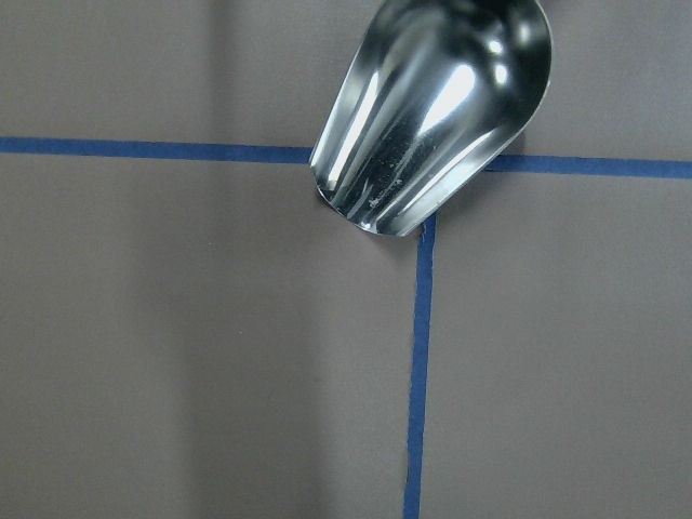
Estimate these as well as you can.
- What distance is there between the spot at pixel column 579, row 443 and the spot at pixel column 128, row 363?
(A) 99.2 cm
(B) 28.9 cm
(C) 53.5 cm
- (B)
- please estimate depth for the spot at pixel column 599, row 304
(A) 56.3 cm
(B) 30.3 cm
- (B)
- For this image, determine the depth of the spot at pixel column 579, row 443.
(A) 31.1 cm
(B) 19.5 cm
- (A)
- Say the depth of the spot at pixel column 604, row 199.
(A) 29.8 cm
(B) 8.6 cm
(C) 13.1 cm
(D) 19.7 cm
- (A)
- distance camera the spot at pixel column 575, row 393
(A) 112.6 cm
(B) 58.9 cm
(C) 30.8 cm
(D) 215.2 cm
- (C)
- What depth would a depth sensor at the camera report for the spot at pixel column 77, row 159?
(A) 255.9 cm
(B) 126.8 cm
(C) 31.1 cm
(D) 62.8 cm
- (C)
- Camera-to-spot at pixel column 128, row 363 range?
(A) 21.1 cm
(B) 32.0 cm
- (B)
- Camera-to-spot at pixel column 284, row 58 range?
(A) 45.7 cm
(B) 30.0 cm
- (B)
